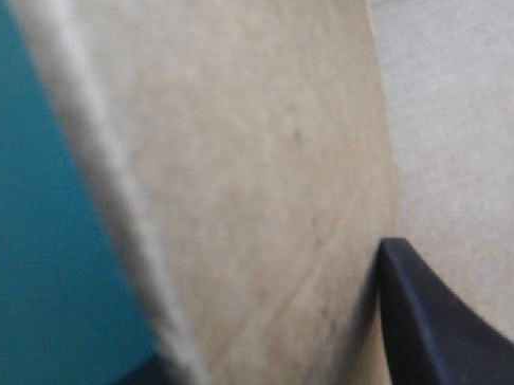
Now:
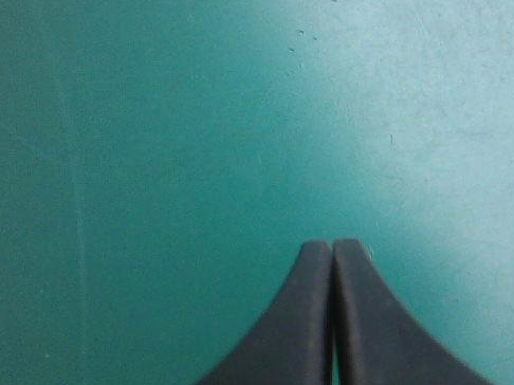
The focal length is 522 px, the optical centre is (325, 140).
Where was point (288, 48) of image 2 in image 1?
out of view
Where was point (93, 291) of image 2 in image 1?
out of view
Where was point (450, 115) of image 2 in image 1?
out of view
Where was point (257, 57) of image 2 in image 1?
out of view
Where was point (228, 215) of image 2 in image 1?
out of view
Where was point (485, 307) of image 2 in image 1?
out of view
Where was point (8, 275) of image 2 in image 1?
out of view
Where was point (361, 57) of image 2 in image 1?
out of view
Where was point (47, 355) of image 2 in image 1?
out of view
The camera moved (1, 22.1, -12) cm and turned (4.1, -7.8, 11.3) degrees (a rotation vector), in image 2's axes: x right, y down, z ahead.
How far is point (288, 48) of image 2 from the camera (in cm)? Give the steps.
Same point in image 1: out of view, so can't triangulate
Depth ≈ 32.7 cm
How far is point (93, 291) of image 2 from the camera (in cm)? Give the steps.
Same point in image 1: out of view, so can't triangulate
Depth ≈ 32.0 cm
